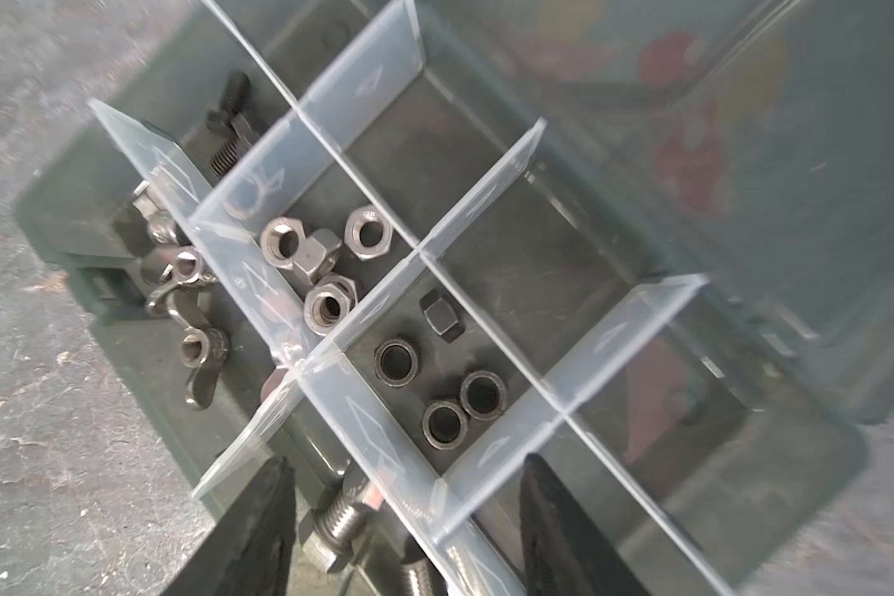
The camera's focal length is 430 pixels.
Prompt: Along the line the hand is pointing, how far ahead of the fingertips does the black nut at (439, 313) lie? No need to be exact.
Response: 4 in along the approach axis.

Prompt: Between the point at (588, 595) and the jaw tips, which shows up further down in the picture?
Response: In the picture, the point at (588, 595) appears further down.

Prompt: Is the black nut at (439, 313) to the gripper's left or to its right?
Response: The black nut at (439, 313)? right.

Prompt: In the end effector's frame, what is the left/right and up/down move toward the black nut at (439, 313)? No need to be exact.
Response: The gripper should go 1 in to the right and 1 in down.

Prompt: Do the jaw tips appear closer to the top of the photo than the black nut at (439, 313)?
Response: No.

